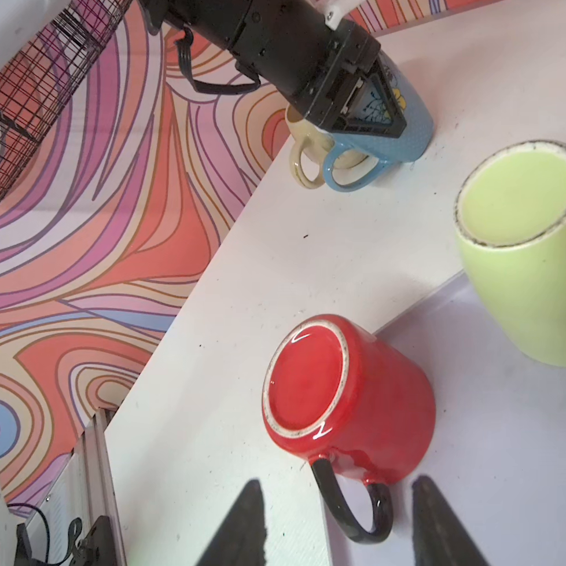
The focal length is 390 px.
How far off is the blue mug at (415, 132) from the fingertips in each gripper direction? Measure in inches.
Right: 3.3 inches, up: 1.4 inches, forward: 12.8 inches
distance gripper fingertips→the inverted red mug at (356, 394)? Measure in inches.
4.6 inches
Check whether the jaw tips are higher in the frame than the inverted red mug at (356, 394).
No
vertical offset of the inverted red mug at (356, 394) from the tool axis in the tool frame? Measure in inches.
Down: 2.4 inches
